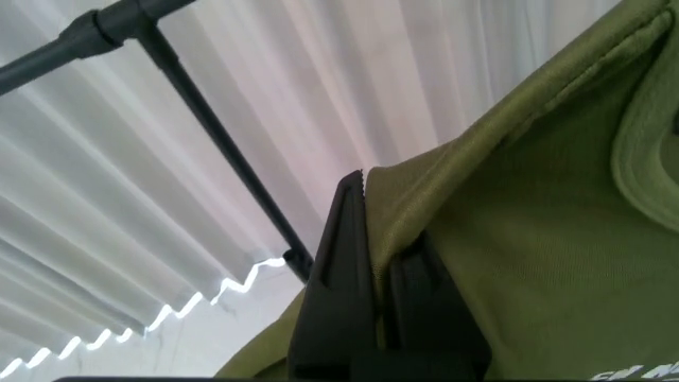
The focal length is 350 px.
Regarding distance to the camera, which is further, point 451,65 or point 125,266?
point 125,266

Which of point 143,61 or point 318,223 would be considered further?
point 318,223

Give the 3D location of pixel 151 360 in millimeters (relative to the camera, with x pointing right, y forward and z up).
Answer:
(-791, 1458, -728)

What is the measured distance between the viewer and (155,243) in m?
1.36

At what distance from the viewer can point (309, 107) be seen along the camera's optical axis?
3.784 ft

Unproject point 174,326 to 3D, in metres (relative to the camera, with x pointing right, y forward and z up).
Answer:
(-0.733, 1.552, -0.617)

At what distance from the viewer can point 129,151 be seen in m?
1.15

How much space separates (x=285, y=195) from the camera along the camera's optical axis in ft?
4.40

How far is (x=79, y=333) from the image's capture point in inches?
63.27

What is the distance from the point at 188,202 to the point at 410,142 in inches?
34.40

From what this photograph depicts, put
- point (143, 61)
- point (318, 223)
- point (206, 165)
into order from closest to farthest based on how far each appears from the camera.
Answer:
point (143, 61)
point (206, 165)
point (318, 223)

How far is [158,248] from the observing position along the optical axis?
1376 mm

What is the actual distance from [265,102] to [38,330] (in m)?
1.53

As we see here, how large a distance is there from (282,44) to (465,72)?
59.0cm

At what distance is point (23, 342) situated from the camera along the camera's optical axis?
62.81 inches

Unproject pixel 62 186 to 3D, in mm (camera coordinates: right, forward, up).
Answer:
(-921, 1144, 15)

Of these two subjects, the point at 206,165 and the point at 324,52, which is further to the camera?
the point at 206,165

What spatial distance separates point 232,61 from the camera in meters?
1.03

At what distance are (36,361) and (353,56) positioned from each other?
6.934 ft

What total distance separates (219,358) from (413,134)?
44.89 inches

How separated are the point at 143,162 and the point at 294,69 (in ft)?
2.02

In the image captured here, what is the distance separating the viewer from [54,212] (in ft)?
3.91

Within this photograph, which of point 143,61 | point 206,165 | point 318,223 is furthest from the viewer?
point 318,223
